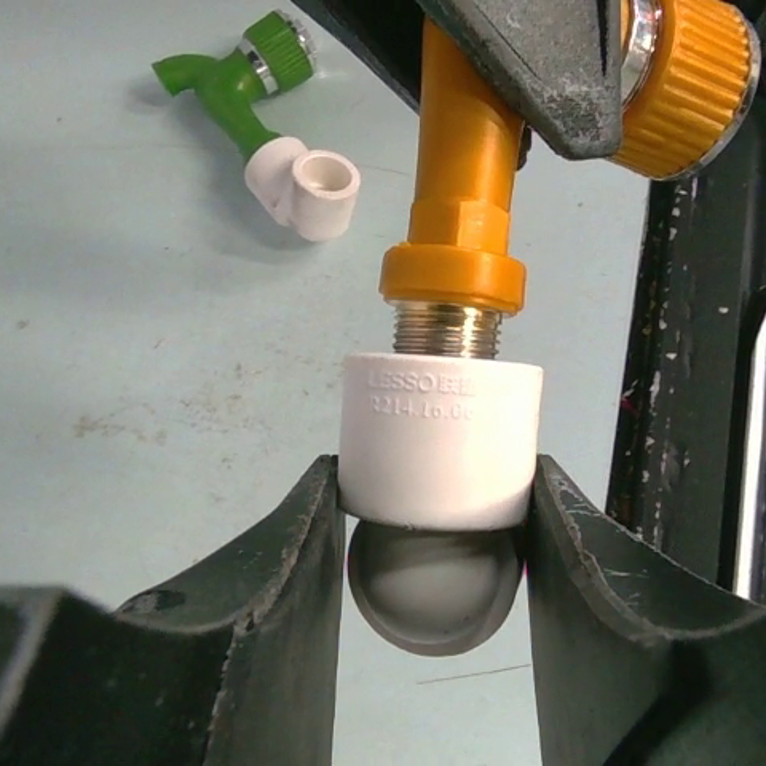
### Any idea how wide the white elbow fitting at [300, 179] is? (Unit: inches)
1.5in.

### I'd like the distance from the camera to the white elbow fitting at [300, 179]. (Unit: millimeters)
328mm.

